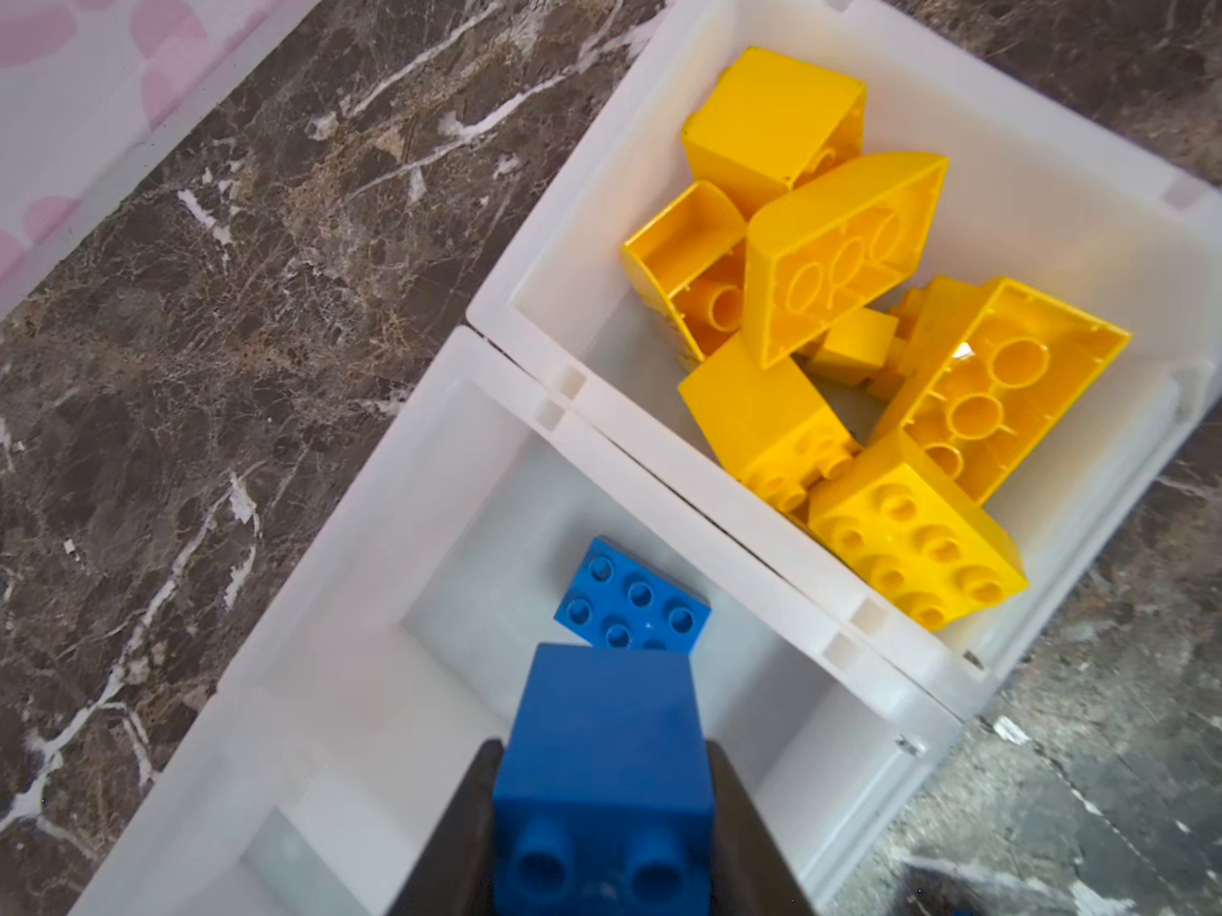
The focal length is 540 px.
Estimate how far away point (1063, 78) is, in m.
0.196
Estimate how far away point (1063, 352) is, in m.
0.137
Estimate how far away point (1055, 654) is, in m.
0.187
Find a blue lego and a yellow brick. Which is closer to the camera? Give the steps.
Blue lego: pixel (604, 816), depth ≈ 7.8 cm
Yellow brick: pixel (892, 516), depth ≈ 14.3 cm
Comparison: 7.8 < 14.3
Answer: blue lego
